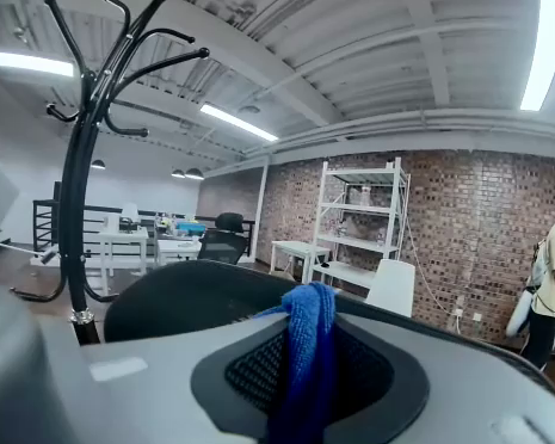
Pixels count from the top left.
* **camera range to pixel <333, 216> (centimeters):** 285.5
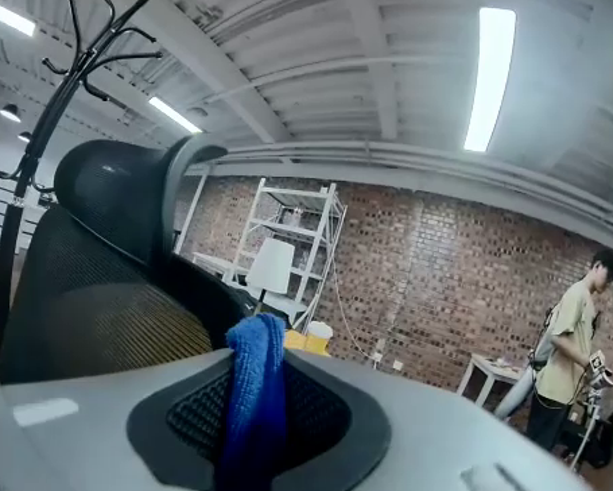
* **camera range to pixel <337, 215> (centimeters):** 266.5
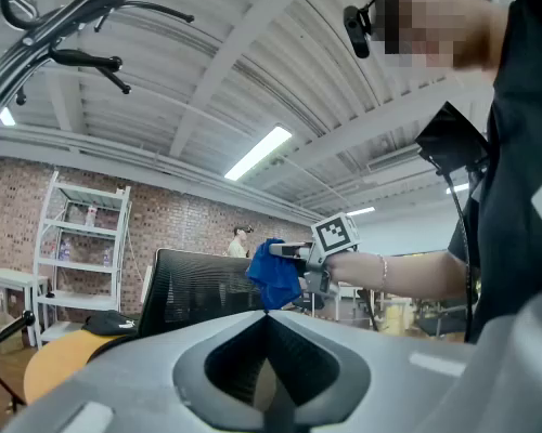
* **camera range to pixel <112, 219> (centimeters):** 183.7
